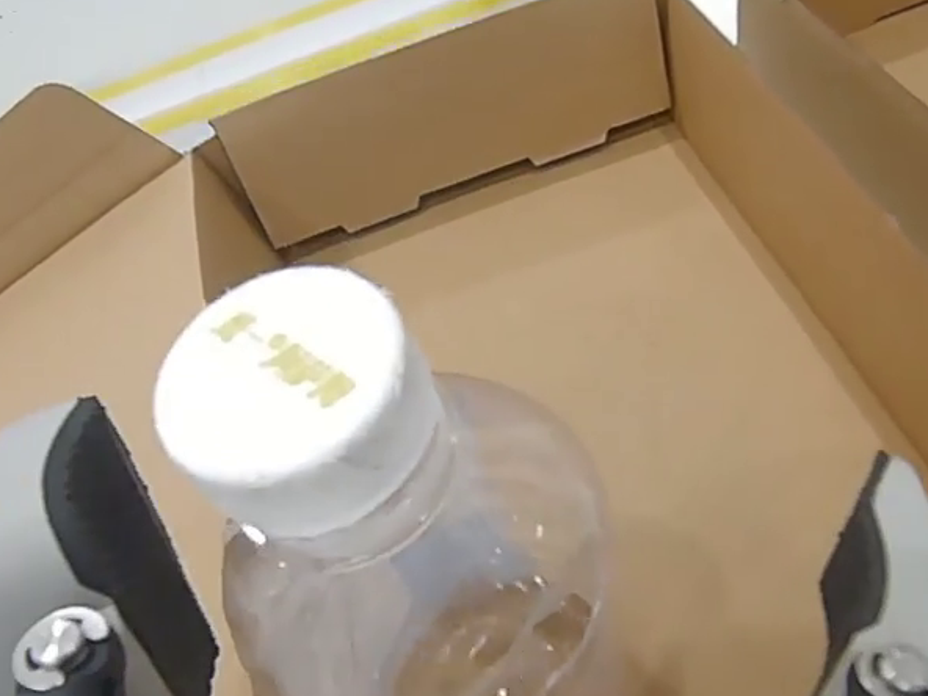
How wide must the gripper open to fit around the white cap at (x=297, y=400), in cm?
3.2
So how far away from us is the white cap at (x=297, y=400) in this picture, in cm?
7.9
